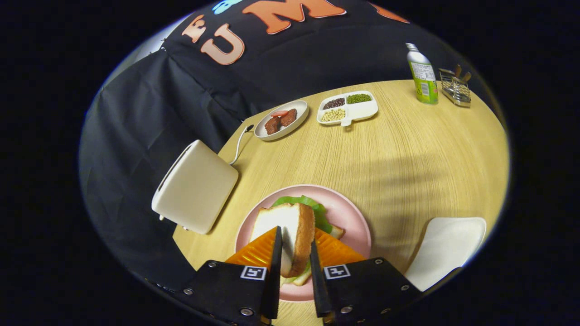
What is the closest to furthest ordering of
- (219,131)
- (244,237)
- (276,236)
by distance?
(276,236)
(244,237)
(219,131)

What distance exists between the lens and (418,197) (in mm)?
144

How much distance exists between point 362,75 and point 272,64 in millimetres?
429

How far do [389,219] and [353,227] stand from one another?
0.05 metres

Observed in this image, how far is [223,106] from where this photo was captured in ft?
2.98

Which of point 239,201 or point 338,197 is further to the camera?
point 239,201

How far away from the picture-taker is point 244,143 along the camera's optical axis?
54.3cm

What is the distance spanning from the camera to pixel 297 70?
0.55 m

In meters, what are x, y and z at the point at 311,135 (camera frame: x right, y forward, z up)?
(0.041, 0.355, 0.095)

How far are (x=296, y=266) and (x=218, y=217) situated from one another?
1.005 feet

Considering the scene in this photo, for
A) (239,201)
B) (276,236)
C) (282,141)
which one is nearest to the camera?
(276,236)

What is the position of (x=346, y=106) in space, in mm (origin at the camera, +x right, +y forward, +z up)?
(132, 334, 183)

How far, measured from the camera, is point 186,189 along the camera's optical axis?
0.25 metres

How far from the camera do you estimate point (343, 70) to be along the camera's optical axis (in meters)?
0.47

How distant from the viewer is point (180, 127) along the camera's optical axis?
75.9 cm

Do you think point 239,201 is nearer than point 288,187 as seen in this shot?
No

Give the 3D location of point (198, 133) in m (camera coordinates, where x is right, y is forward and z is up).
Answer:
(-0.690, 0.878, 0.293)

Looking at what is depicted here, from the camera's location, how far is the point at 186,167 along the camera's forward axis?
0.25 m

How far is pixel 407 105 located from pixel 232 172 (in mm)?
485

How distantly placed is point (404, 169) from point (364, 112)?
187mm

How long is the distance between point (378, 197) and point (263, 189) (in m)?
0.23

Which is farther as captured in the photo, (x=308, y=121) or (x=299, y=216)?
(x=308, y=121)

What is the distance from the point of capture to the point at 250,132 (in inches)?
23.27
